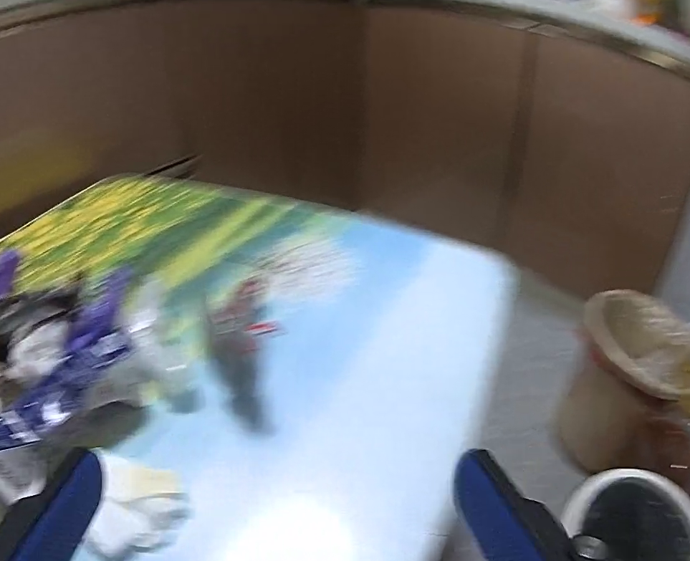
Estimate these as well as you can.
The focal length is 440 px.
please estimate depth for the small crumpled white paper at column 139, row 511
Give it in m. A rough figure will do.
0.19

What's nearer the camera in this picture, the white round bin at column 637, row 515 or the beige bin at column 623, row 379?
white round bin

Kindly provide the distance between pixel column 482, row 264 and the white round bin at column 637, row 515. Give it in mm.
420

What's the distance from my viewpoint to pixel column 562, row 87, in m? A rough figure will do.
0.86

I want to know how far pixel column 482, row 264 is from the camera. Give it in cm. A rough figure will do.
43

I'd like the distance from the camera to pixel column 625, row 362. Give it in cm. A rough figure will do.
60

